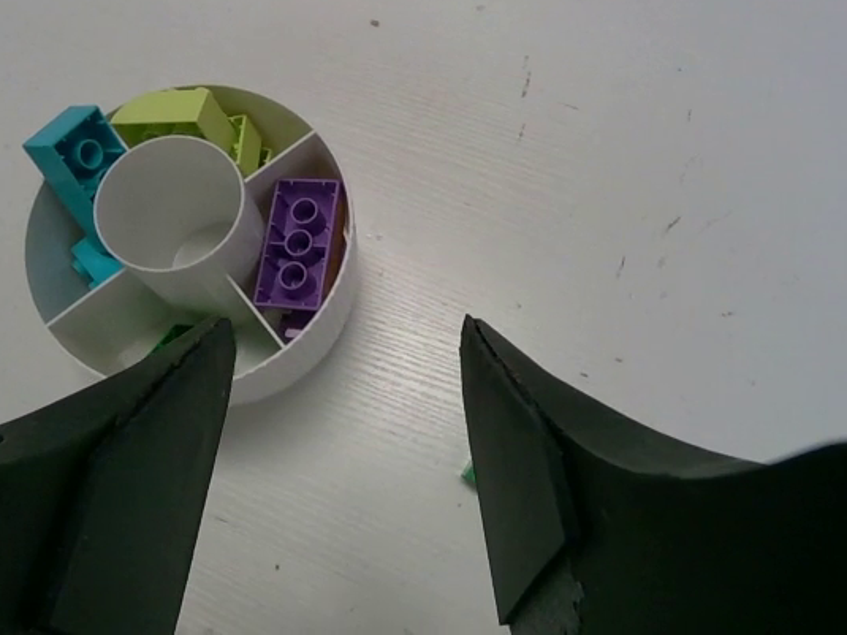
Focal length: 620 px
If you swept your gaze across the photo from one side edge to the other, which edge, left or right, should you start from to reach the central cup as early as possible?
left
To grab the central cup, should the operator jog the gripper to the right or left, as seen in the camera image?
left
